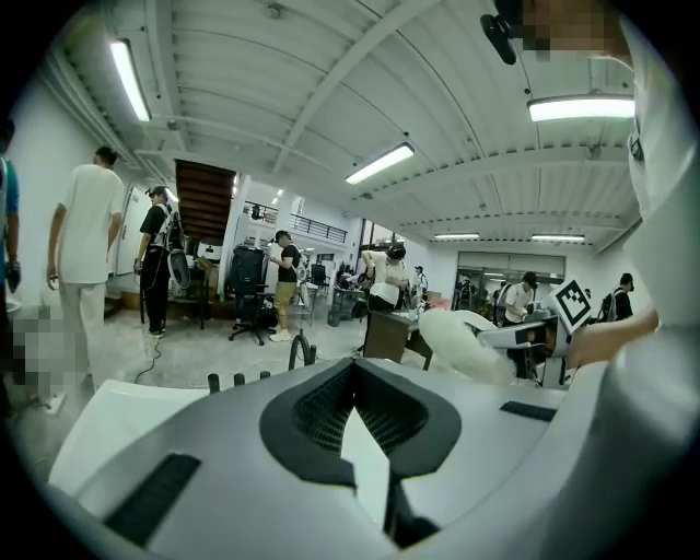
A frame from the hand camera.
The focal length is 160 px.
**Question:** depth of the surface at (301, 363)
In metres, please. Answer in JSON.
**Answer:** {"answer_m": 1.70}

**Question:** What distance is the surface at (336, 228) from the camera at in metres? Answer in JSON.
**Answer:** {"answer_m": 5.50}

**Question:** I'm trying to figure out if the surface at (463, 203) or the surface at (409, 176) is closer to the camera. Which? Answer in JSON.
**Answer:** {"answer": "surface at (409, 176)"}

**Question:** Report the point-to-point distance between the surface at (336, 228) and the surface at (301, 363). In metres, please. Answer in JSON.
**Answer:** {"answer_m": 4.66}

